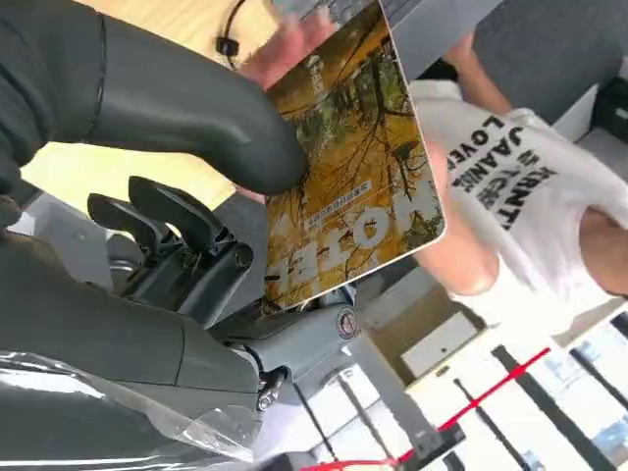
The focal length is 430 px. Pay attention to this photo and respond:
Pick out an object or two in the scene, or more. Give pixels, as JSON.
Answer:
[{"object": "yellow autumn-print card", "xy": [351, 166]}]

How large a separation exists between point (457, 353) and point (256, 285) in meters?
1.109

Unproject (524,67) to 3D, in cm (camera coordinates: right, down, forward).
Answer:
(104.0, -83.3, 210.6)

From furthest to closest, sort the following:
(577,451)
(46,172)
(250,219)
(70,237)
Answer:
1. (577,451)
2. (250,219)
3. (70,237)
4. (46,172)

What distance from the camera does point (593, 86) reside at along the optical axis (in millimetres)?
2580

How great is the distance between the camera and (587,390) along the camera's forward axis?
12.562 ft

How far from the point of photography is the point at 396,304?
3.004 meters

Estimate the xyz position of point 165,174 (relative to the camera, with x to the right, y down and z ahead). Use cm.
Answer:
(-18.4, -7.6, 52.3)

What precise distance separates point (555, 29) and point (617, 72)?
90.5cm

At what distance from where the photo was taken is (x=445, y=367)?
2.271 metres

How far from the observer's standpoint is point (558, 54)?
2175 mm

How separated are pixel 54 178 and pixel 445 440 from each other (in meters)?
2.966

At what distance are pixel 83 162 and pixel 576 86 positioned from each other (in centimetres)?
281.0

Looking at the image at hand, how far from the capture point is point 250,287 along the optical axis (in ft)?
7.207

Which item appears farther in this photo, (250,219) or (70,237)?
(250,219)

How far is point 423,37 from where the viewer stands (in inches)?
22.72

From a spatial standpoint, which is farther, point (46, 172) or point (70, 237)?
point (70, 237)

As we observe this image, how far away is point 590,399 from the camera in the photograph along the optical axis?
149.18 inches
